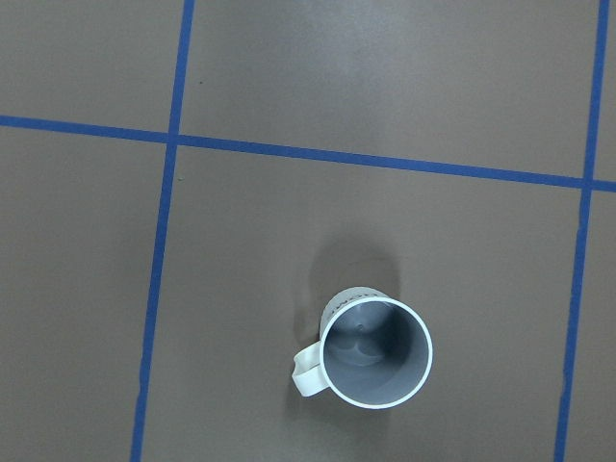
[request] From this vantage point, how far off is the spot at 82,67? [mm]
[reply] 427 mm.
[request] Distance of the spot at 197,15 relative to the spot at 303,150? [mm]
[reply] 165 mm.
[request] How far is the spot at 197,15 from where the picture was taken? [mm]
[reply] 428 mm.
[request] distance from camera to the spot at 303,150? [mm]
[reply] 428 mm.
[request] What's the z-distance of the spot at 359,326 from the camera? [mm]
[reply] 425 mm.
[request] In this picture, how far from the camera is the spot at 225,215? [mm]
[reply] 427 mm.
